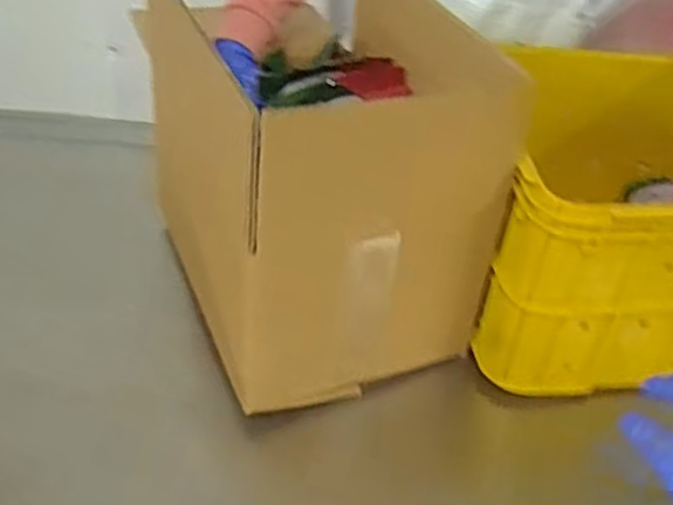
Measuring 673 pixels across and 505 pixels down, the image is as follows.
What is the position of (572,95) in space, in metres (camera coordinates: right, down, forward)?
(0.281, -0.186, 0.900)

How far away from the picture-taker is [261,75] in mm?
887

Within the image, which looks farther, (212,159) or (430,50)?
(430,50)

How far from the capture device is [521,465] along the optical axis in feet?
2.816

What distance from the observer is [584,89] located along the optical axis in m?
0.900

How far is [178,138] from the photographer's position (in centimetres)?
84.0

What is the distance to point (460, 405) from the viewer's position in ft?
2.825

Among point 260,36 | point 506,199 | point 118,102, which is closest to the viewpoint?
point 506,199

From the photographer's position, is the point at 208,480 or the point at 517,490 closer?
the point at 208,480

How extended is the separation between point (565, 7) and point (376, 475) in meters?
0.668

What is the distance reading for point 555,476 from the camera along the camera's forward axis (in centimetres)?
84.8

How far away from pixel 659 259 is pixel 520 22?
0.430m

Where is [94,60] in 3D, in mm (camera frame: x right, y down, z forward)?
(-472, -373, 1522)

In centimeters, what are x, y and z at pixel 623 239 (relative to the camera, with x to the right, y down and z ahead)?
(26.2, -1.2, 68.4)

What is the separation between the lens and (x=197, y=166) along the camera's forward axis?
2.654 feet

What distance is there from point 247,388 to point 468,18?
0.563 m

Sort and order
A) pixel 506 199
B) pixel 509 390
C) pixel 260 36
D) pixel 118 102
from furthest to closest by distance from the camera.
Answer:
1. pixel 118 102
2. pixel 260 36
3. pixel 509 390
4. pixel 506 199

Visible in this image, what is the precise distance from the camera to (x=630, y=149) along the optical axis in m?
0.998

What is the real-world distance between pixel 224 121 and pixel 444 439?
0.431 meters

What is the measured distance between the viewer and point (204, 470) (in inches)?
29.66

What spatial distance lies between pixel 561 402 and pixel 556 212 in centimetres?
27.8

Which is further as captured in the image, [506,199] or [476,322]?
[476,322]

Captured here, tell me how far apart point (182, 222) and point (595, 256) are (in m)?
0.459
